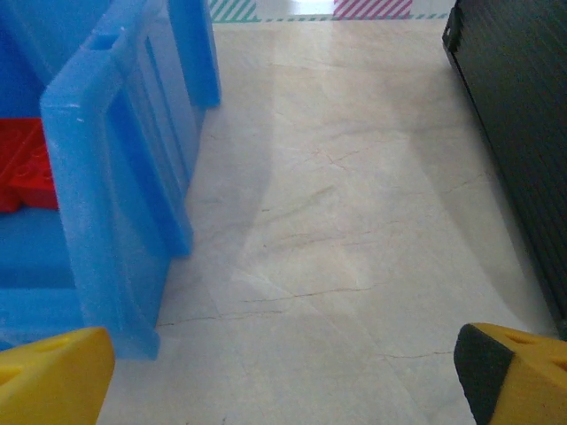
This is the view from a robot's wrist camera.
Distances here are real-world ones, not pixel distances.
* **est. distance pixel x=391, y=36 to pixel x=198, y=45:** 20.9 centimetres.
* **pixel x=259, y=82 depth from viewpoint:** 29.4 centimetres.
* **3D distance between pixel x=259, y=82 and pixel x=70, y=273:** 20.4 centimetres.
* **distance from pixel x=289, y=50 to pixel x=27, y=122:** 22.4 centimetres.
